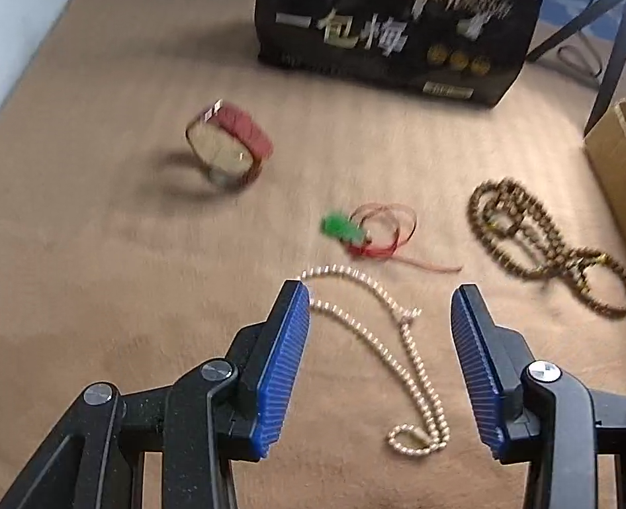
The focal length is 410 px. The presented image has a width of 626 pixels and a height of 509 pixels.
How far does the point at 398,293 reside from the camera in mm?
251

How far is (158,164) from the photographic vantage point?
0.28 m

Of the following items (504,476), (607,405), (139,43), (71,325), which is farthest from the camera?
(139,43)

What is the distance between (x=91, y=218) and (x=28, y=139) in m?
0.11

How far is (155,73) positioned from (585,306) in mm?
405

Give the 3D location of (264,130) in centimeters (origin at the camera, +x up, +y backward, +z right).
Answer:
(9.4, -30.3, -3.9)

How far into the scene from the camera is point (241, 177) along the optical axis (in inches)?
10.88

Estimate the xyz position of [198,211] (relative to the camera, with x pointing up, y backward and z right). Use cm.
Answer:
(2.7, -26.6, -7.7)

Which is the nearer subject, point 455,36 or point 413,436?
point 413,436

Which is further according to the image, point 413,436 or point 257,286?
point 257,286

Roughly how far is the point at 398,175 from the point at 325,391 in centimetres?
16.5

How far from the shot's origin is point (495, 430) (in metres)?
0.07

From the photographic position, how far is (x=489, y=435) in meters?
0.07

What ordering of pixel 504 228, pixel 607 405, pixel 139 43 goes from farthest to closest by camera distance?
1. pixel 139 43
2. pixel 504 228
3. pixel 607 405

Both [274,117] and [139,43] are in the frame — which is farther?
[139,43]

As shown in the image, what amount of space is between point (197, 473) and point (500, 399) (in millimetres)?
57

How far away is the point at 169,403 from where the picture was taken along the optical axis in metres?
0.07

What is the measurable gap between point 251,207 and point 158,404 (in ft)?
0.67

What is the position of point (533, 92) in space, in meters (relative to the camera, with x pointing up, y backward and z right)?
(0.168, -0.362, 0.231)

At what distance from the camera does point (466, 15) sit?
27.2 centimetres

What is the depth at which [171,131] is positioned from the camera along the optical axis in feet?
0.96

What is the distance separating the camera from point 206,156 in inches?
10.97

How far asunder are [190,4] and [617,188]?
18.48 inches
